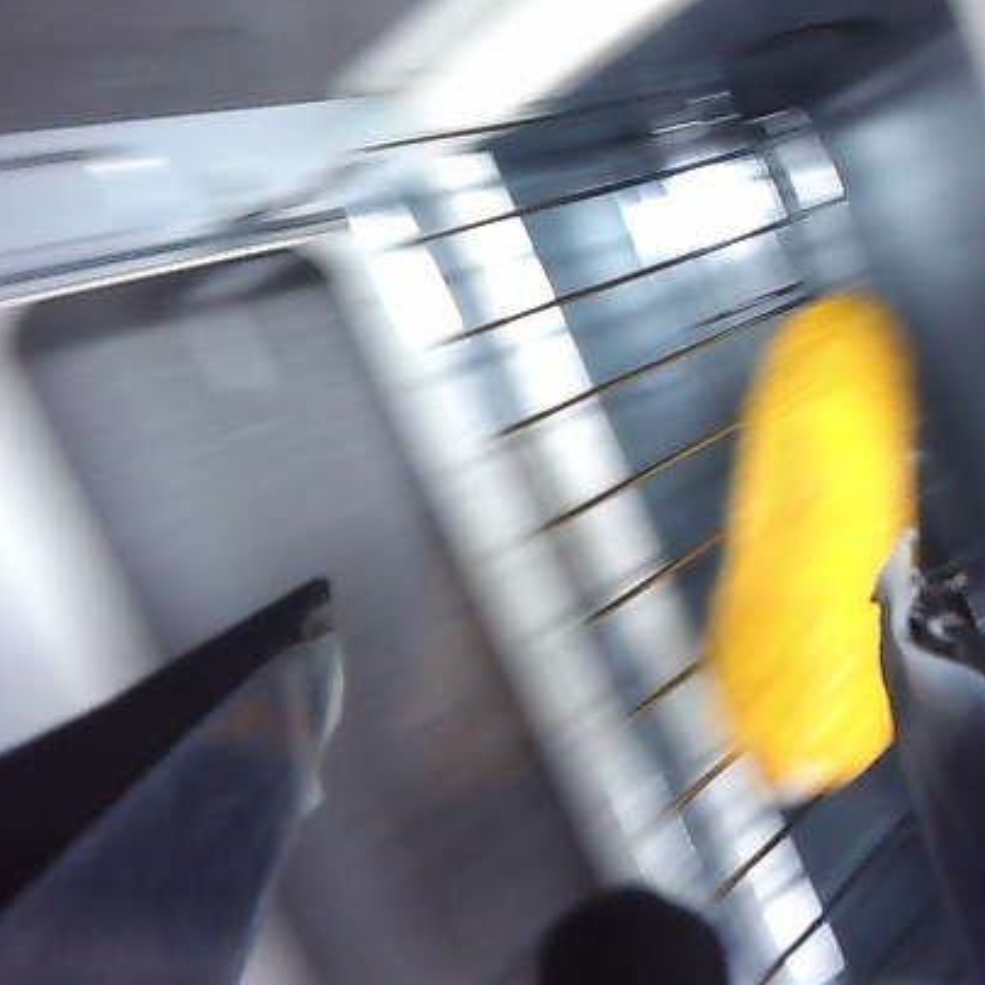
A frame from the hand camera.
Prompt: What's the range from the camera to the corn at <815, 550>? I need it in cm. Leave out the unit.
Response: 25.8

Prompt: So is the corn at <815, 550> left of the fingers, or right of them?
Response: right

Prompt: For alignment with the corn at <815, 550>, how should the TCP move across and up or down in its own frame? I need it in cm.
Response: right: 4.7 / down: 5.4

